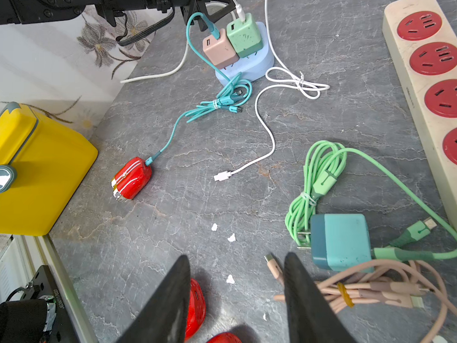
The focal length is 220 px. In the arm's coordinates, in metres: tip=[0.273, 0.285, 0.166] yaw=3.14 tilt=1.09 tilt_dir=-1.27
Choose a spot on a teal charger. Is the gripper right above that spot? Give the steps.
Teal charger: pixel (340, 231)
Spot straight below the gripper: (311, 279)
Error right in the picture ≈ 0.037 m
Error up in the picture ≈ 0.032 m
Picture right, in the arm's axes = (cos(yaw), sin(yaw)) = (cos(3.14), sin(3.14)) = (-1.000, 0.002)
Picture up, in the arm's axes = (-sin(yaw), cos(yaw)) = (-0.002, -1.000)
Move = error right × picture right + error up × picture up = 0.037 × (-1.000, 0.002) + 0.032 × (-0.002, -1.000) = (-0.037, -0.032) m
Target = tip + move = (0.273, 0.285) + (-0.037, -0.032) = (0.236, 0.253) m
Distance to move = √((-0.037)² + (-0.032)²) = 0.049 m
Lined up (within 0.02 m)? 0.049 ≥ 0.02, so no
